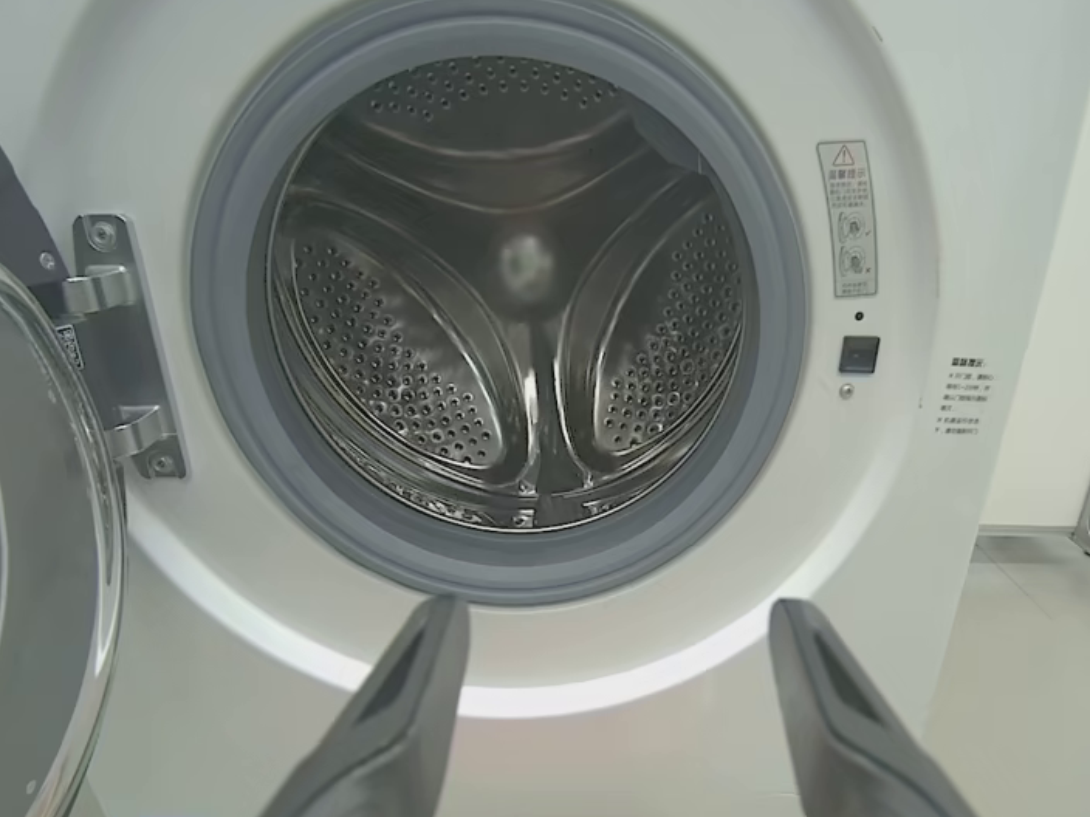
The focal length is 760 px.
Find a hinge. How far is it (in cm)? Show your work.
Pixel: (106, 328)
Edge pixels: (79, 217), (138, 474)
Size in pixels = sqrt((138 - 79)^2 + (474 - 217)^2) = 264 px
Physical size ≈ 13.0 cm
Depth = focal length * physical size / size in pixels = 760 * 13.0 / 264 = 37.4 cm
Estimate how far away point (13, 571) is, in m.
0.28
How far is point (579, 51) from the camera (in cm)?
33.4
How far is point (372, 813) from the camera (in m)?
0.07
